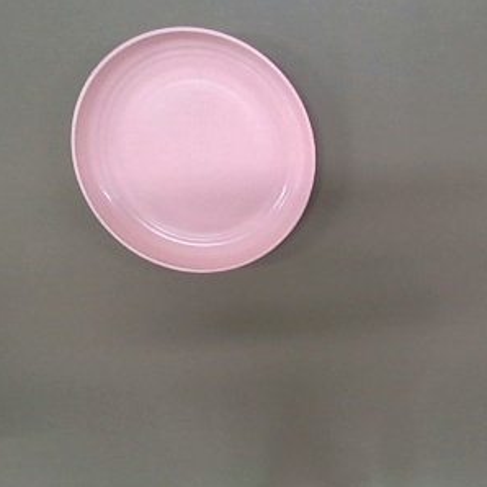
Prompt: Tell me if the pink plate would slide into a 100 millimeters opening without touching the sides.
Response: No

